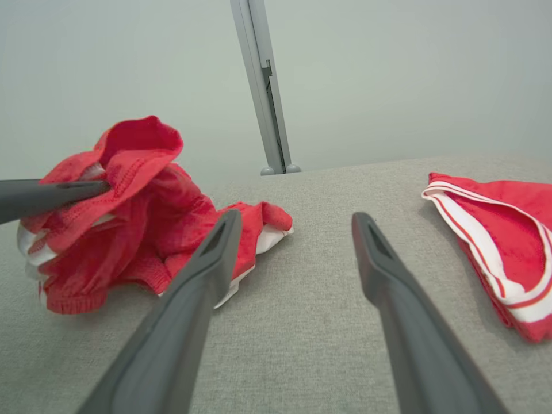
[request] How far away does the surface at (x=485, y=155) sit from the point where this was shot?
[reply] Close to 39.1 centimetres.
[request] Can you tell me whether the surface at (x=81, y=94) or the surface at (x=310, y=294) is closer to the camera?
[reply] Looks like the surface at (x=310, y=294).
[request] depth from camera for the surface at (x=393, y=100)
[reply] 61.1 centimetres from the camera.
